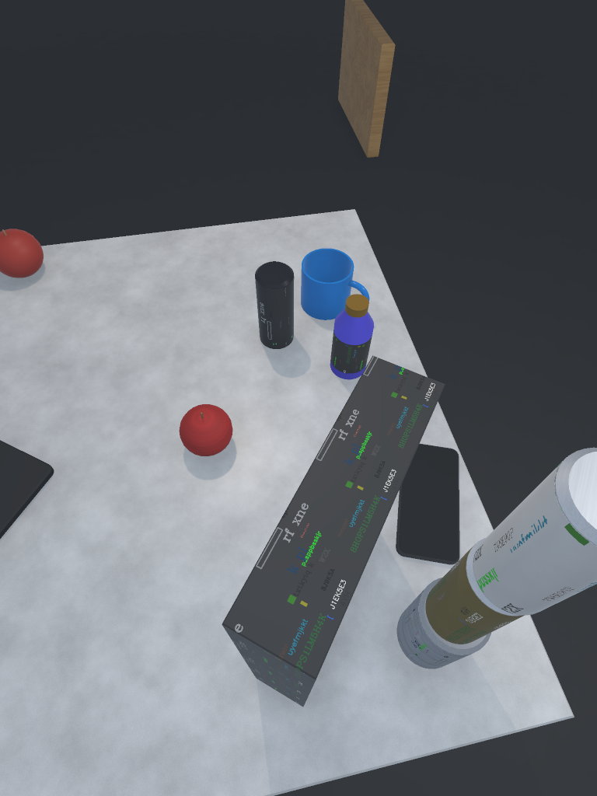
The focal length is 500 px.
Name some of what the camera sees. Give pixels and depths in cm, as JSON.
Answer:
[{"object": "phone", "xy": [430, 507], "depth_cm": 62.2}, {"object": "box", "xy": [330, 530], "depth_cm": 29.2}]

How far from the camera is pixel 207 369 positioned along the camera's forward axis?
74.8 centimetres

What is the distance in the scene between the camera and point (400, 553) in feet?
1.940

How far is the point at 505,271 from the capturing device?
6.053 ft

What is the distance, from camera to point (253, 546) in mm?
600

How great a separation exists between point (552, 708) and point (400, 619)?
0.172 meters

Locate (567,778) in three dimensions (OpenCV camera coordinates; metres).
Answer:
(0.545, 0.770, 1.008)

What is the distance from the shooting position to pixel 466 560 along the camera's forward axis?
34.7cm

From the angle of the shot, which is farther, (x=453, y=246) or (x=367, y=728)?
(x=453, y=246)

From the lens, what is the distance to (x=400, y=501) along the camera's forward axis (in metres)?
0.626

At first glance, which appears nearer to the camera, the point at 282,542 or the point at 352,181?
the point at 282,542

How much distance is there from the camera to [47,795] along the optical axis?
1.532 feet

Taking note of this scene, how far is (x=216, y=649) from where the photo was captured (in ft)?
1.763

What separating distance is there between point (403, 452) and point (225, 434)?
13.84 inches

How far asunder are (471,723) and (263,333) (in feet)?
1.777

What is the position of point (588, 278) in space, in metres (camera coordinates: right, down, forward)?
(1.066, -0.438, 1.829)

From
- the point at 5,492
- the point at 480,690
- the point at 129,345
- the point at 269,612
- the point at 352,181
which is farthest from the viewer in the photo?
the point at 352,181

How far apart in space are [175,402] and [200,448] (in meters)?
0.118
